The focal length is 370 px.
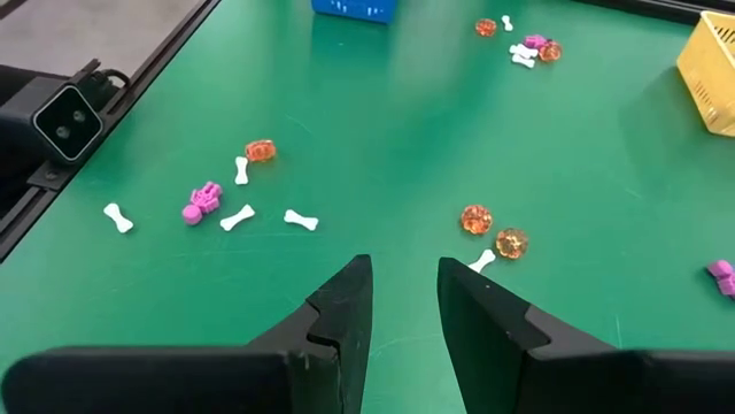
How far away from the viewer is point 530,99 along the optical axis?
1.300ft

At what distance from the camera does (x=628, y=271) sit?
29.1cm

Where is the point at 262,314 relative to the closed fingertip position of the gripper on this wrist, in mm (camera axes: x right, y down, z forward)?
(-83, 51, 135)

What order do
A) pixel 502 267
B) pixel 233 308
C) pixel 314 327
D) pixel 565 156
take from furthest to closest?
pixel 565 156
pixel 502 267
pixel 233 308
pixel 314 327

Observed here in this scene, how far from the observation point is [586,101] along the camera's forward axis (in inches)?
15.93

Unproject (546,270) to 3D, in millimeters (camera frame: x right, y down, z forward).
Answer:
(132, 48, 284)

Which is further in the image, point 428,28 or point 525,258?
point 428,28

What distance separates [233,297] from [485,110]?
0.292 meters

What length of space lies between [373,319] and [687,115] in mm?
422

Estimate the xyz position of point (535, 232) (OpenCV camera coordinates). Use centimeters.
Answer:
(13.2, 2.0, 30.3)

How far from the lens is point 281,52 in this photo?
398mm

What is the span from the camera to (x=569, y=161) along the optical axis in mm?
352

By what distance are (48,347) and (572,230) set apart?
37.4cm

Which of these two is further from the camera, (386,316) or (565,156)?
(565,156)

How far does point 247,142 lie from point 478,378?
29.6cm

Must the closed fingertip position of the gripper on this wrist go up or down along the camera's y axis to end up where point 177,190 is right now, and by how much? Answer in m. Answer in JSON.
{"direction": "up", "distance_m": 0.032}

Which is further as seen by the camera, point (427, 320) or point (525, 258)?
point (525, 258)

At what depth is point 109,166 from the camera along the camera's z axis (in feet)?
0.968

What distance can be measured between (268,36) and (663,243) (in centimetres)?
43.3

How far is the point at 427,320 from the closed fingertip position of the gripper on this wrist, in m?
0.158

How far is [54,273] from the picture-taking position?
0.800 ft

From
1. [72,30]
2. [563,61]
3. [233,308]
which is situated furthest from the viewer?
[72,30]

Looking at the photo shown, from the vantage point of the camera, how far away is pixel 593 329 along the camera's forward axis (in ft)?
0.860

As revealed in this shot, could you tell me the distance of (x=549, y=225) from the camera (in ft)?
1.010

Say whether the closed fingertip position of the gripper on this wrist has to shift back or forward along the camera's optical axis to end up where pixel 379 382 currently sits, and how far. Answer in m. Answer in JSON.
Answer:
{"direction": "forward", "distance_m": 0.119}

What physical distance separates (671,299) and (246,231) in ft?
1.068

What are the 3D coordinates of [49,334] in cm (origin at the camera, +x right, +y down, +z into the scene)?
(-19.6, 7.6, 22.4)
